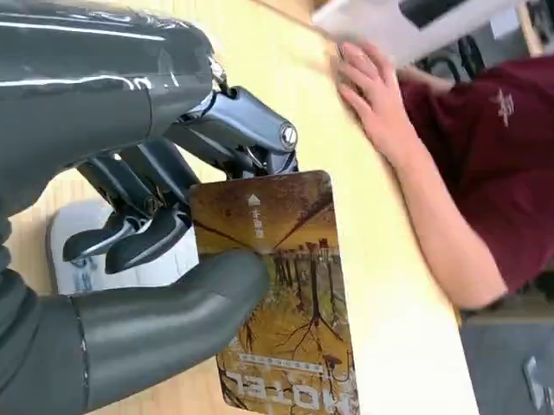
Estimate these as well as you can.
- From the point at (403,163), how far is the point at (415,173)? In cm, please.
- approximately 2.1 cm
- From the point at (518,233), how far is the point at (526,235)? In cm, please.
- approximately 1.0 cm
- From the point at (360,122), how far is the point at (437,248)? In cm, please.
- approximately 20.7 cm
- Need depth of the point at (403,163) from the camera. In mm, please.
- approximately 515 mm
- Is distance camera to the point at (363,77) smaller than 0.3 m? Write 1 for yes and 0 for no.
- 0
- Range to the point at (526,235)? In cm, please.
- approximately 52.2 cm
